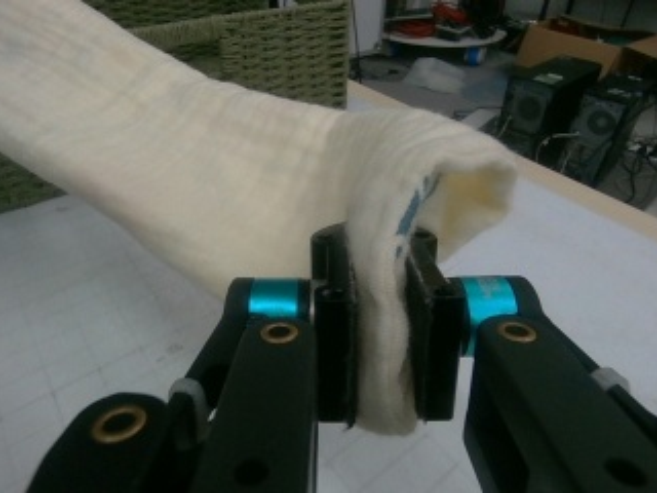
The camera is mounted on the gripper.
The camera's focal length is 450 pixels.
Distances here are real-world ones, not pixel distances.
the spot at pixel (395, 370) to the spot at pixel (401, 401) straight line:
6 mm
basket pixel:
(300, 52)
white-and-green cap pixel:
not in frame
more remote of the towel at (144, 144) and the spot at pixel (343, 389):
the towel at (144, 144)
